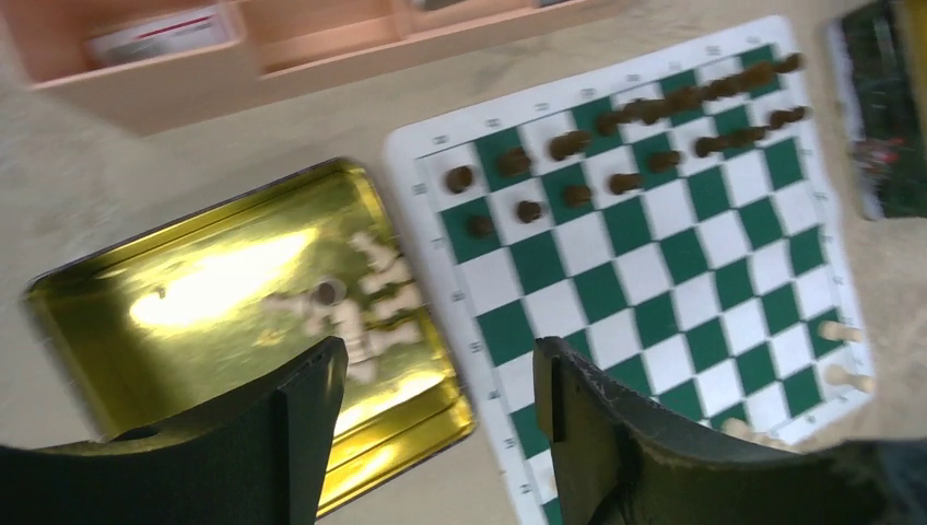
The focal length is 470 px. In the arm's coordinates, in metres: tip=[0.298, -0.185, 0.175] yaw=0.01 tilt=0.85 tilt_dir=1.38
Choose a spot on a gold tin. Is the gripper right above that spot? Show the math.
Gold tin: at (155, 319)
Spot straight below the gripper: (402, 305)
Offset right in the image ≈ -0.142 m
Offset up in the image ≈ -0.008 m
Image right, in the arm's axes = (cos(yaw), sin(yaw)) = (cos(0.01), sin(0.01)) = (1.000, 0.010)
Image up, in the arm's axes = (-sin(yaw), cos(yaw)) = (-0.010, 1.000)
Move = offset right × image right + offset up × image up = -0.142 × (1.000, 0.010) + (-0.008) × (-0.010, 1.000) = (-0.142, -0.009) m
Goal = tip + move = (0.298, -0.185) + (-0.142, -0.009) = (0.156, -0.194) m
Distance to move = √((-0.142)² + (-0.009)²) = 0.142 m
Lined up (within 0.02 m)? 0.142 ≥ 0.02, so no
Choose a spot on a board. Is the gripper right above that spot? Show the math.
Board: at (687, 279)
Spot straight below the gripper: (402, 305)
Offset right in the image ≈ 0.214 m
Offset up in the image ≈ 0.016 m
Image right, in the arm's axes = (cos(yaw), sin(yaw)) = (cos(0.01), sin(0.01)) = (1.000, 0.010)
Image up, in the arm's axes = (-sin(yaw), cos(yaw)) = (-0.010, 1.000)
Move = offset right × image right + offset up × image up = 0.214 × (1.000, 0.010) + 0.016 × (-0.010, 1.000) = (0.214, 0.018) m
Goal = tip + move = (0.298, -0.185) + (0.214, 0.018) = (0.512, -0.167) m
Distance to move = √(0.214² + 0.018²) = 0.215 m
Lined up (within 0.02 m)? 0.215 ≥ 0.02, so no
